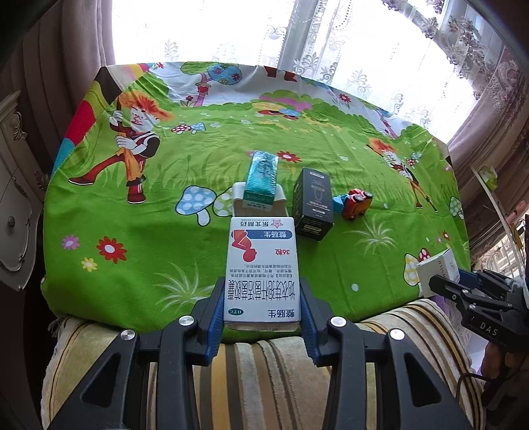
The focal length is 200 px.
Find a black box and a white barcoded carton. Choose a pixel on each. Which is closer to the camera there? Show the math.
Black box: pixel (313, 199), depth ≈ 22.4 cm
White barcoded carton: pixel (261, 287), depth ≈ 10.4 cm
Depths: 10.4 < 22.4
Closer: white barcoded carton
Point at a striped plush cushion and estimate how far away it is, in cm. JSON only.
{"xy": [265, 384], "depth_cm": 10.9}
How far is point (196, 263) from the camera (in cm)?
19.9
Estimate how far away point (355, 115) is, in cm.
51.9
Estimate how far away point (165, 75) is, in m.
0.373
